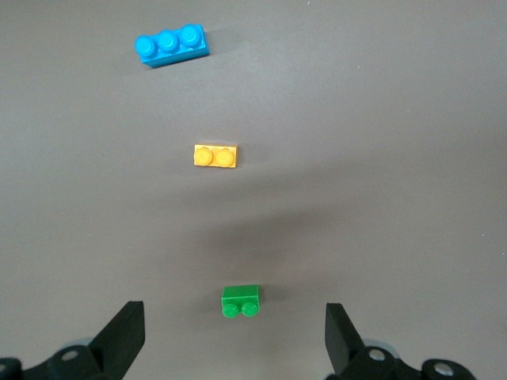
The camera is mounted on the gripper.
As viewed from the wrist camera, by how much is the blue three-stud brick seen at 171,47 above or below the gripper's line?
Up by 9.3 inches
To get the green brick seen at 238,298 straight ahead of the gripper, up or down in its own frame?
Down
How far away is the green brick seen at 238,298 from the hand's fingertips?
14.6 inches
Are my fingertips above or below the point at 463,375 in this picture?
Above
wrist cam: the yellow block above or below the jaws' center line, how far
Up by 3.6 inches
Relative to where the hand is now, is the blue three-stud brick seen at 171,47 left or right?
Left
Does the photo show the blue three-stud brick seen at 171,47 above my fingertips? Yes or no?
Yes
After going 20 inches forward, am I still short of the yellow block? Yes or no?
No
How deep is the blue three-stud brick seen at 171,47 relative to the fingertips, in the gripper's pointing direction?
10.6 inches
